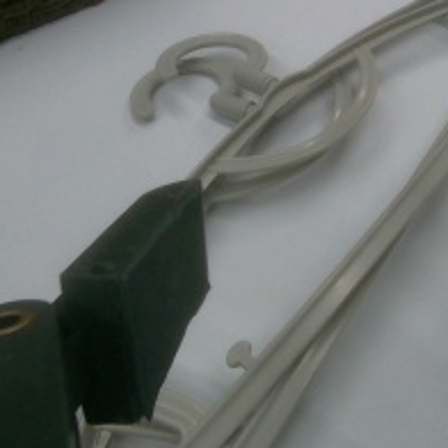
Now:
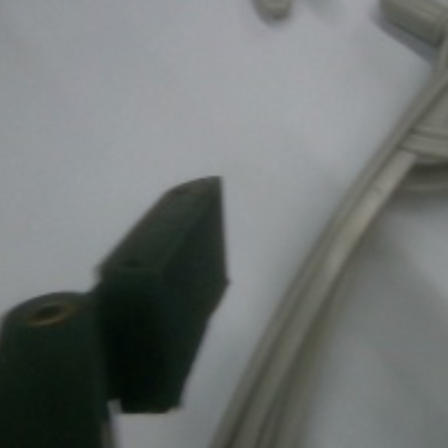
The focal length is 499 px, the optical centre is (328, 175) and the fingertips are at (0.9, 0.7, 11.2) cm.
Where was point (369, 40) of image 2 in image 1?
[205, 128]
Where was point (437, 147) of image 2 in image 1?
[231, 168]
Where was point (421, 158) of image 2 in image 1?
[225, 178]
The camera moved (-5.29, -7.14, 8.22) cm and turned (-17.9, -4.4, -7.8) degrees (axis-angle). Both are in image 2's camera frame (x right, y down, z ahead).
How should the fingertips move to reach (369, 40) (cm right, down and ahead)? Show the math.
In image 1: (205, 128)
Lens distortion: small
With the camera's turn undone = (205, 128) rotated by (17.9, 4.4, 7.8) degrees = (255, -53)
Parallax in x = 255 - 369 = -114 px
Pixels from centre = 255 - 328 = -73 px
Depth = (focal length · move right - pixels from centre · move ahead) / parallax = (499 · (-5.29) - (-73) · 8.22) / (-114) = (-2639.71 - (-600.06)) / (-114) = -2039.65 / (-114) = 17.9 cm
Right of the camera = (x - centre x) · depth / focal length = (369 - 328) · 17.9 / 499 = 1.5 cm
Down from the camera = (y - centre y) · depth / focal length = (40 - 175) · 17.9 / 499 = -4.8 cm
Offset = (right, down, depth) - fingertips = (1.5, -4.8, 17.9) - (0.9, 0.7, 11.2) = (0.6, -5.5, 6.7) cm
Is that point where the fingertips would close? no
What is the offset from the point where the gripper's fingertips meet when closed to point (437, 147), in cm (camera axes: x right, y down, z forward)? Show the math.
In image 1: (231, 168)
Lens distortion: small
With the camera's turn undone = (231, 168) rotated by (17.9, 4.4, 7.8) degrees = (279, -4)
Parallax in x = 279 - 437 = -158 px
Pixels from centre = 279 - 328 = -49 px
Depth = (focal length · move right - pixels from centre · move ahead) / parallax = (499 · (-5.29) - (-49) · 8.22) / (-158) = (-2639.71 - (-402.78)) / (-158) = -2236.93 / (-158) = 14.2 cm
Right of the camera = (x - centre x) · depth / focal length = (437 - 328) · 14.2 / 499 = 3.1 cm
Down from the camera = (y - centre y) · depth / focal length = (147 - 175) · 14.2 / 499 = -0.8 cm
Offset = (right, down, depth) - fingertips = (3.1, -0.8, 14.2) - (0.9, 0.7, 11.2) = (2.2, -1.5, 3.0) cm
Is that point where the fingertips would close? no
